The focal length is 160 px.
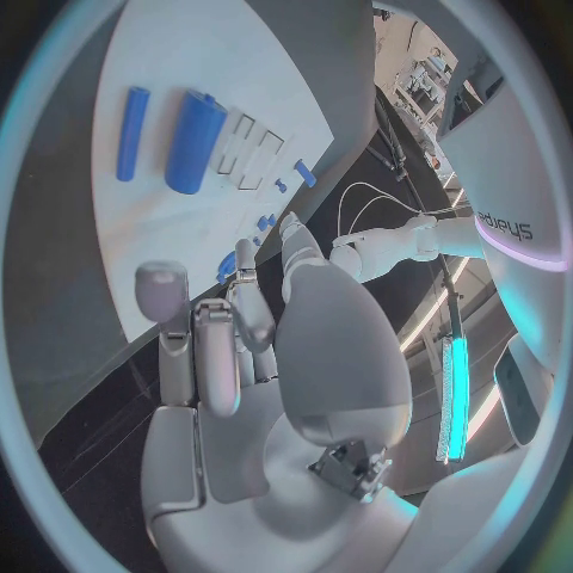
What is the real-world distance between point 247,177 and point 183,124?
10.5cm

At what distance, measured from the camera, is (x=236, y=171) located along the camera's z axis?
6.33 inches

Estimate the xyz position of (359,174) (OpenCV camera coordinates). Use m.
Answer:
(0.369, -0.412, 0.629)

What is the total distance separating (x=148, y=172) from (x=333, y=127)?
0.328m

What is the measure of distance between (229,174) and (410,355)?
128.78 inches

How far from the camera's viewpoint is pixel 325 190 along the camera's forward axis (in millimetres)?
610

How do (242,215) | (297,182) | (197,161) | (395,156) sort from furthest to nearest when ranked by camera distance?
(395,156) > (297,182) > (242,215) > (197,161)

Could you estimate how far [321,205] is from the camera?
29.73 inches

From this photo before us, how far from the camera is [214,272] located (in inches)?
14.03

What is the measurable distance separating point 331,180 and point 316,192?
3.41 inches

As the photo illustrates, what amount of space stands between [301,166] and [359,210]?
555 mm

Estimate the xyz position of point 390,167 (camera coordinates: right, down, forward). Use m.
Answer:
(0.496, -0.425, 0.550)

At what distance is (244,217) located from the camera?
281 mm

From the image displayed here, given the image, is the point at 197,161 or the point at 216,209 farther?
the point at 216,209

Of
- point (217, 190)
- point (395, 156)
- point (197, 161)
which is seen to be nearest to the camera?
point (197, 161)

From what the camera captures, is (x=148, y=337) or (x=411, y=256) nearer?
(x=148, y=337)

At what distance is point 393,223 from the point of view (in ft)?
2.046

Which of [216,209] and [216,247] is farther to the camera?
[216,247]

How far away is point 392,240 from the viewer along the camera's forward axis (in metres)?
0.378

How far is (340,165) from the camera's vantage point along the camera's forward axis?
1.618 ft

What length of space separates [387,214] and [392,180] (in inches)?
5.06

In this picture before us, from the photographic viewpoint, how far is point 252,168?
0.567 ft

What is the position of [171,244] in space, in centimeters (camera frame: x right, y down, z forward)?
(-14.0, -4.3, 17.7)
